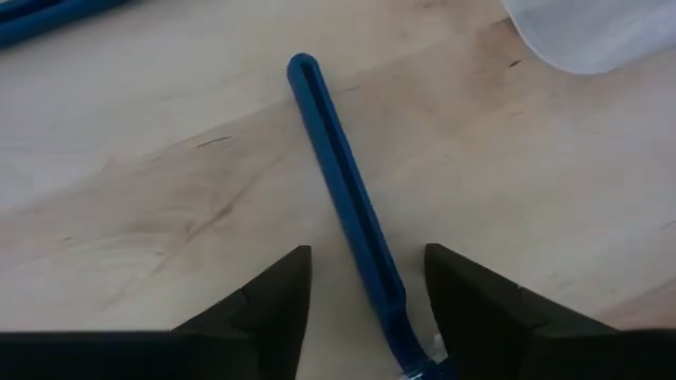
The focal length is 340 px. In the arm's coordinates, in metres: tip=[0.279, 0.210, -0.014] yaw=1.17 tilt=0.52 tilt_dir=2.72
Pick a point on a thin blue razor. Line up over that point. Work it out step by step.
Thin blue razor: pixel (337, 173)
Spot straight below the gripper: (371, 253)
Offset right in the picture ~ -0.011 m
Offset up in the picture ~ 0.025 m
Picture right, in the arm's axes = (cos(yaw), sin(yaw)) = (cos(1.17), sin(1.17)) = (0.390, 0.921)
Picture up, in the arm's axes = (-sin(yaw), cos(yaw)) = (-0.921, 0.390)
Move = offset right * picture right + offset up * picture up = -0.011 * (0.390, 0.921) + 0.025 * (-0.921, 0.390) = (-0.027, 0.000) m
Target = tip + move = (0.279, 0.210) + (-0.027, 0.000) = (0.252, 0.210) m
Distance to move = sqrt((-0.027)**2 + 0.000**2) = 0.027 m
Lined up already (within 0.02 m)? 0.027 >= 0.02, so no
